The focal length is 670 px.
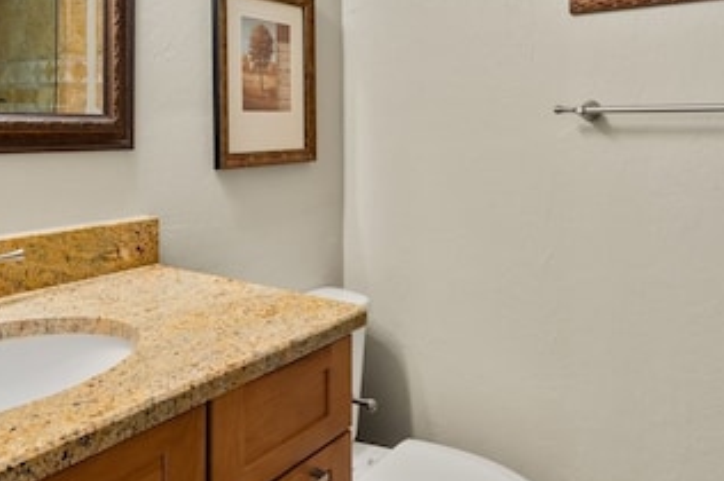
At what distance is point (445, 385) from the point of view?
6.54 ft

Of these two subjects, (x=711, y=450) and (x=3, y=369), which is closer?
(x=3, y=369)

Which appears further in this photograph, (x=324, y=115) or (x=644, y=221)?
(x=324, y=115)

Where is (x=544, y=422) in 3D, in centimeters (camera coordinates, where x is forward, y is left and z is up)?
(184, -47, -46)

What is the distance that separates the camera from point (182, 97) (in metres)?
1.54

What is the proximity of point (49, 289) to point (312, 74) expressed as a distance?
96 cm

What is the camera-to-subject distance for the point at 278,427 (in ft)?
3.34

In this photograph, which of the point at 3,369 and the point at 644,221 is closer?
the point at 3,369

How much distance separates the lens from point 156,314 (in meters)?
1.13

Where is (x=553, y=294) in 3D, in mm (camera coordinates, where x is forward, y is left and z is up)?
(1770, -486, -127)

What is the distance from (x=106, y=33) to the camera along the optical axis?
1.32 meters

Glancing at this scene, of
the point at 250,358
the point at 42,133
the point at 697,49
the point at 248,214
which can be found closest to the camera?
the point at 250,358

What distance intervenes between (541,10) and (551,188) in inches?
18.1

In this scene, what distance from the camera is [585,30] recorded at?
1.62 meters

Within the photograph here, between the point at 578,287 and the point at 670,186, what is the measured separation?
0.33 meters

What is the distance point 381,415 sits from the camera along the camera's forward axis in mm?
2137

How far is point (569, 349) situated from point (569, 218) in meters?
0.33

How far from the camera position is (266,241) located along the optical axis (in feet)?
6.05

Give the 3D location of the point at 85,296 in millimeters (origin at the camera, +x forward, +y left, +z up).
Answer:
(1235, 508, -97)

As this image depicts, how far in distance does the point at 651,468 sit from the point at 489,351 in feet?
1.50

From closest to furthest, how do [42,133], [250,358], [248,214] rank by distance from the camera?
[250,358]
[42,133]
[248,214]

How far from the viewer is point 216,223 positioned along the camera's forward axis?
168 cm

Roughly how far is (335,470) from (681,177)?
1.02 metres
